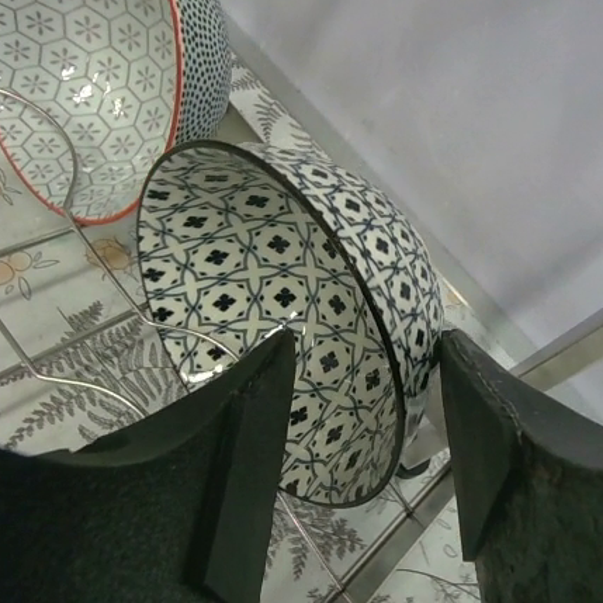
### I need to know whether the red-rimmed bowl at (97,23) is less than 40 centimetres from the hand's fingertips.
yes

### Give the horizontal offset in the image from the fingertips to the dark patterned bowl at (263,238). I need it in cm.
left 3.7

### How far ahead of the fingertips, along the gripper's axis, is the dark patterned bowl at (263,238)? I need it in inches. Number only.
2.2

